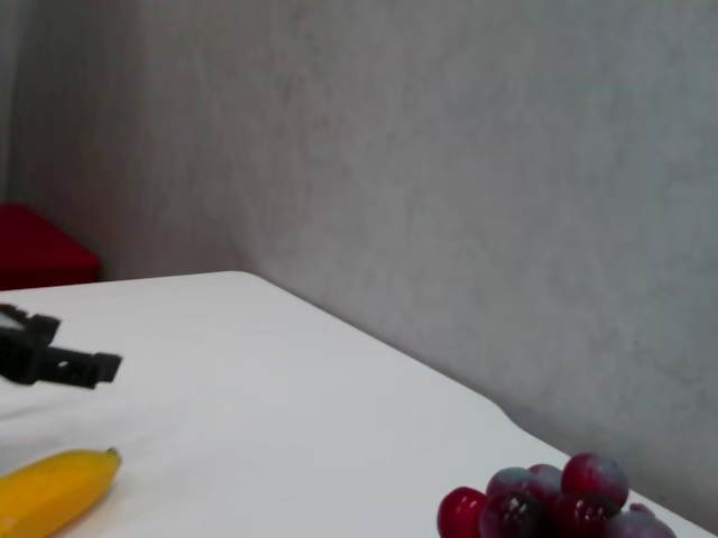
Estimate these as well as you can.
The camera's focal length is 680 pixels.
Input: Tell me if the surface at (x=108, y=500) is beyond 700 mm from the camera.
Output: No.
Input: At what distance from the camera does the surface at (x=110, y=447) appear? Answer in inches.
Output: 18.6 in.
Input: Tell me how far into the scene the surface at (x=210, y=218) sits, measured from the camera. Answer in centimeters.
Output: 100.6 cm.
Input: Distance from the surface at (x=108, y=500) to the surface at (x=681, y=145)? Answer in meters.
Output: 0.484 m.
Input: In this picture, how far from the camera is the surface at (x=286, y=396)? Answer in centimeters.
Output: 60.0 cm.
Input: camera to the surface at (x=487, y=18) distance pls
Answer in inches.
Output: 25.3 in.
